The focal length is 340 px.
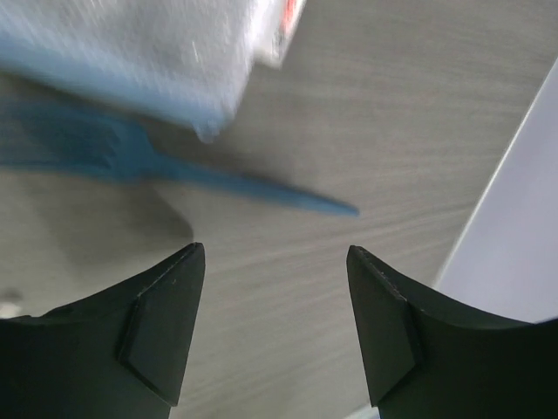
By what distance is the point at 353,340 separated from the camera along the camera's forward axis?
314 mm

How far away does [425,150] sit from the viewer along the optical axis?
0.217 meters

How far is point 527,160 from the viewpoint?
0.330 meters

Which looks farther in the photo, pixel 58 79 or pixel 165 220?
pixel 165 220

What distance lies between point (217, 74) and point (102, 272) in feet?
0.303

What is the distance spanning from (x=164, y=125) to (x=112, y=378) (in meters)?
0.084

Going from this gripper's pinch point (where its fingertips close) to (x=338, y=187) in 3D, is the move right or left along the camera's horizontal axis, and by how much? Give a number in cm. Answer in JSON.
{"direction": "right", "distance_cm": 3.5}

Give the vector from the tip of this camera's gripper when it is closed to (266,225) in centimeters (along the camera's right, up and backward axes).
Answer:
(-0.4, 1.0, -2.8)

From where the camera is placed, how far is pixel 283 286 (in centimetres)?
21.3

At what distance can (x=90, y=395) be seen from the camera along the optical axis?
0.066 meters

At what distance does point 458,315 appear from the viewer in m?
0.072

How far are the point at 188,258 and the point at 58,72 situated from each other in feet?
0.229

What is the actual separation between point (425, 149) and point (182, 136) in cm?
15.7

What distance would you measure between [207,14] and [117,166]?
2.35 inches

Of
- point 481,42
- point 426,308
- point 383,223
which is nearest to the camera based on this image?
point 426,308

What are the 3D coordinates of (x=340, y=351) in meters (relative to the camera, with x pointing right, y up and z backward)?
(0.055, -0.130, -0.312)

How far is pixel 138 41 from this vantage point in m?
0.101

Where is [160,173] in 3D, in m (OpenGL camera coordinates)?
(-0.046, 0.014, -0.131)

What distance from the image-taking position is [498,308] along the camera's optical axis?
1.281ft

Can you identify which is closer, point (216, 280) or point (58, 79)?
point (58, 79)

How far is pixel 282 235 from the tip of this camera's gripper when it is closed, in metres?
0.038

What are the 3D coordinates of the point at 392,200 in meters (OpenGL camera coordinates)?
(0.075, 0.006, -0.227)

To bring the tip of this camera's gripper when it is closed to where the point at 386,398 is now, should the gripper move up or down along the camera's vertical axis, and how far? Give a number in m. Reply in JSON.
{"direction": "down", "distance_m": 0.035}

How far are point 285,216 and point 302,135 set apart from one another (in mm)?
45

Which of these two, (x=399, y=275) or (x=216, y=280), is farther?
(x=216, y=280)

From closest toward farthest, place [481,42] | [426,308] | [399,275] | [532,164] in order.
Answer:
[426,308] → [399,275] → [481,42] → [532,164]

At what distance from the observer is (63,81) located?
0.098 metres
